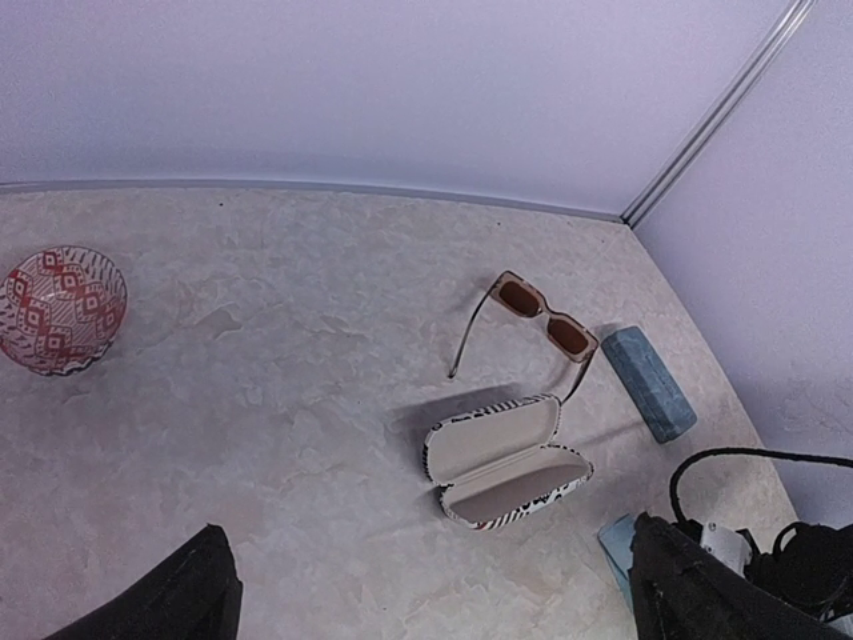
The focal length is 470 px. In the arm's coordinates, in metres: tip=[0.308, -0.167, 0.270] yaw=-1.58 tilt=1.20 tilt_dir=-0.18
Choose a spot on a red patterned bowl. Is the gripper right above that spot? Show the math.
Red patterned bowl: pixel (63, 299)
Where the gripper would land: (284, 618)
Error right in the image ≈ -0.240 m
Error up in the image ≈ 0.204 m
Image right, in the arm's axes = (cos(yaw), sin(yaw)) = (cos(-1.58), sin(-1.58)) = (-0.009, -1.000)
Image up, in the arm's axes = (-sin(yaw), cos(yaw)) = (1.000, -0.009)
Move = error right · image right + error up · image up = -0.240 · (-0.009, -1.000) + 0.204 · (1.000, -0.009) = (0.206, 0.238) m
Target = tip + move = (0.308, -0.167) + (0.206, 0.238) = (0.514, 0.071) m
Length of the move = √(0.206² + 0.238²) = 0.315 m
Lined up (within 0.02 m)? 0.315 ≥ 0.02, so no
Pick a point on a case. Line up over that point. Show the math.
Case: pixel (496, 463)
Where the gripper would land: (284, 618)
Error right in the image ≈ 0.174 m
Error up in the image ≈ 0.150 m
Image right, in the arm's axes = (cos(yaw), sin(yaw)) = (cos(-1.58), sin(-1.58)) = (-0.009, -1.000)
Image up, in the arm's axes = (-sin(yaw), cos(yaw)) = (1.000, -0.009)
Move = error right · image right + error up · image up = 0.174 · (-0.009, -1.000) + 0.150 · (1.000, -0.009) = (0.148, -0.175) m
Target = tip + move = (0.308, -0.167) + (0.148, -0.175) = (0.456, -0.342) m
Length of the move = √(0.148² + (-0.175)²) = 0.229 m
Already lined up (within 0.02 m)? 0.229 ≥ 0.02, so no
